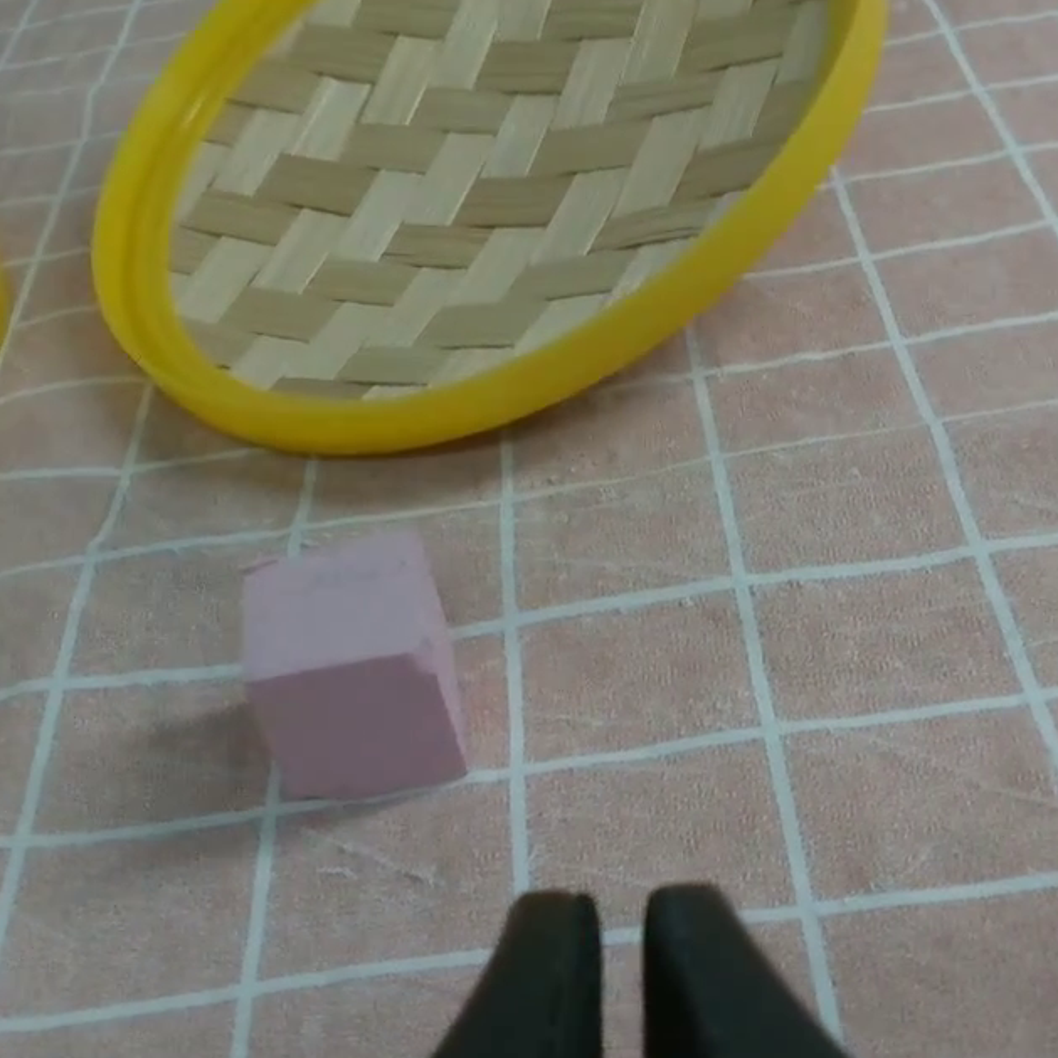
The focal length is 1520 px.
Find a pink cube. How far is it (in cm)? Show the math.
Position in the image: (350, 671)
Opposite edges: (327, 548), (372, 794)
Size in the image = sqrt((372 - 327)^2 + (794 - 548)^2) = 250 px
Actual size ≈ 4.7 cm
Distance from the camera = focal length * actual size / size in the image = 1520 * 4.7 / 250 = 28.6 cm
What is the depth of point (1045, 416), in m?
0.335
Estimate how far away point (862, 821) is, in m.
0.264
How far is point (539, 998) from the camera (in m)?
0.095
